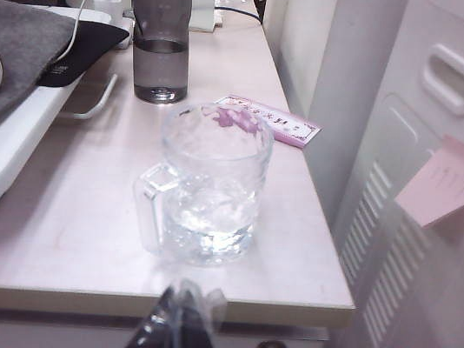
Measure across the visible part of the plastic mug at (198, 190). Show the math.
Real span ≈ 12.3 cm
Edge pixels: (182, 262), (218, 102)
Apparent span = sqrt((218 - 182)^2 + (262 - 102)^2) = 164 px
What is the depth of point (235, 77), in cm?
60.0
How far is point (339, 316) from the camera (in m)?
0.280
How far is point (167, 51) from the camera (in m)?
0.478
